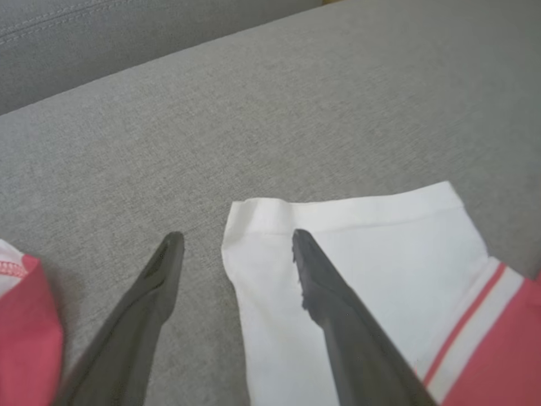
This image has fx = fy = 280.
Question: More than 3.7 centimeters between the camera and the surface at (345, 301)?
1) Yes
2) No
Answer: 1

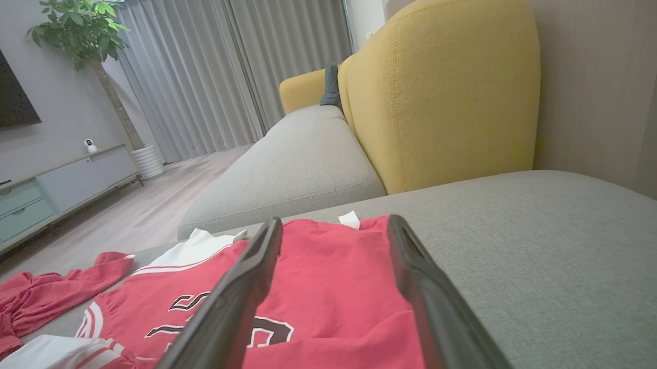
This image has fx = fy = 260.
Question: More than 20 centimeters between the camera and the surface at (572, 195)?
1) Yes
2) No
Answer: 1

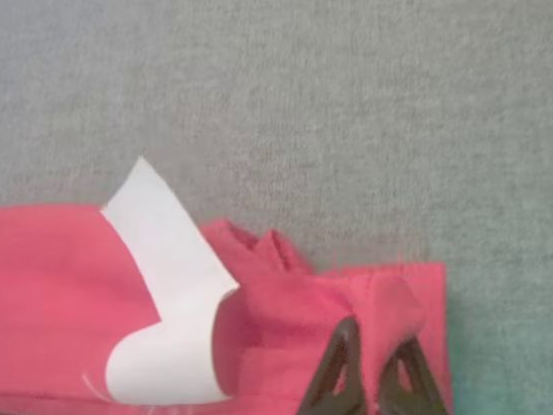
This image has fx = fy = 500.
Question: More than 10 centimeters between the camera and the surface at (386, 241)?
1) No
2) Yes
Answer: 2

